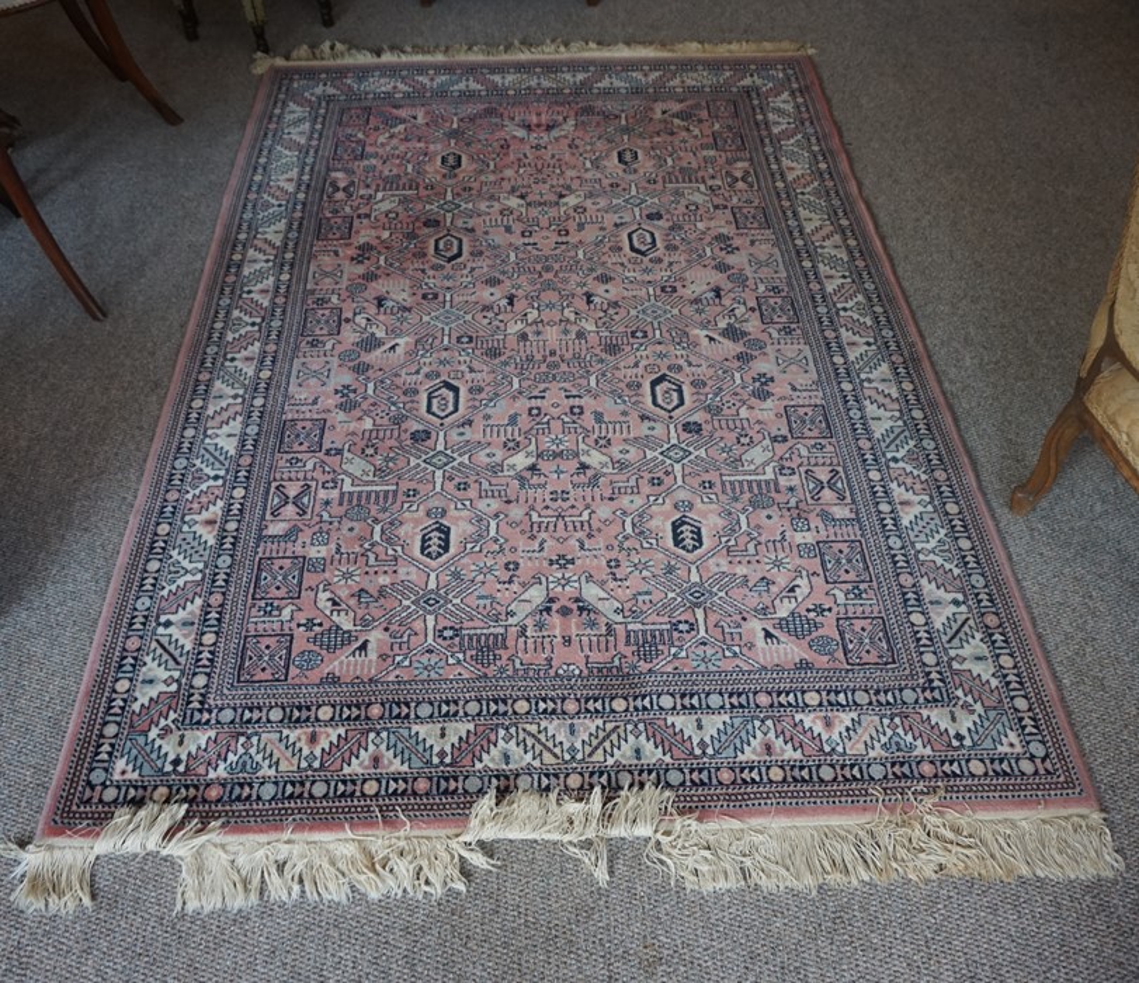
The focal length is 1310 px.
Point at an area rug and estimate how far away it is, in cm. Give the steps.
Location: (556, 518)
Edges: (152, 468), (1011, 577)
Span in pixels = sqrt((1011 - 152)^2 + (577 - 468)^2) = 866 px
Actual span: about 161.0 cm
Distance from the camera = focal length * actual span / span in pixels = 1310 * 161.0 / 866 = 243.5 cm
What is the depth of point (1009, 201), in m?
3.12
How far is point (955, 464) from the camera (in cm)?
254.9
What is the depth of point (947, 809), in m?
2.12
